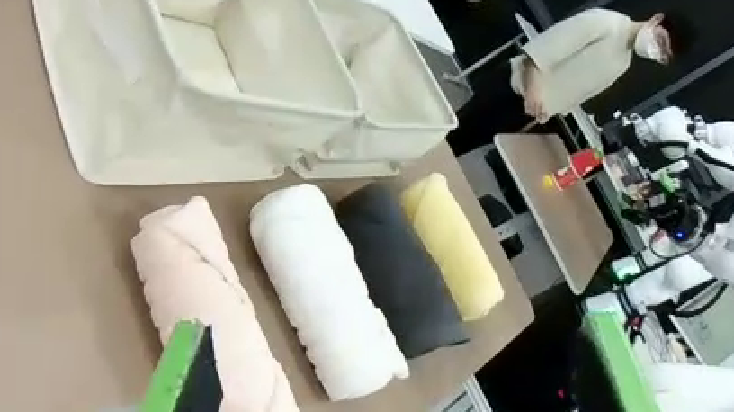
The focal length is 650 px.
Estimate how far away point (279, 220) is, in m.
0.60
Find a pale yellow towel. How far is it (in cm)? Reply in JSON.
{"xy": [432, 209], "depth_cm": 91.8}
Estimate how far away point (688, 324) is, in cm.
266.3
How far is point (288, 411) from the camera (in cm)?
45.0
